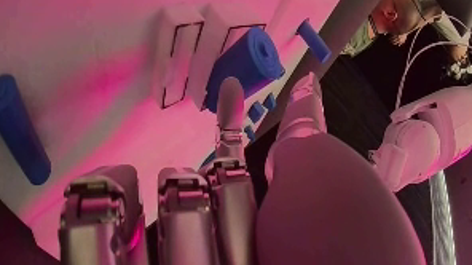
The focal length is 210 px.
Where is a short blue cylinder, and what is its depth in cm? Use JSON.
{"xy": [246, 61], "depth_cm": 12.0}
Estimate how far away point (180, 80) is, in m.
0.127
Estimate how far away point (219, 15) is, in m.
0.115
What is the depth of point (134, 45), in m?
0.094
